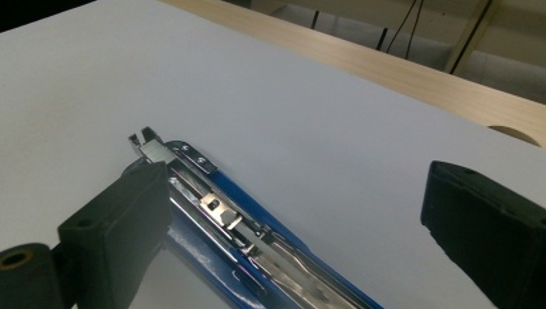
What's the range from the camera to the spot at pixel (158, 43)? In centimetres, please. 33.8 centimetres.
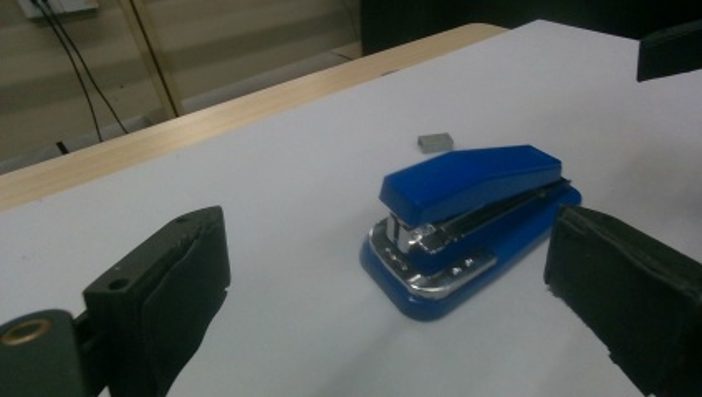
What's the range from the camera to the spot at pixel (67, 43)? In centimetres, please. 101.0 centimetres.
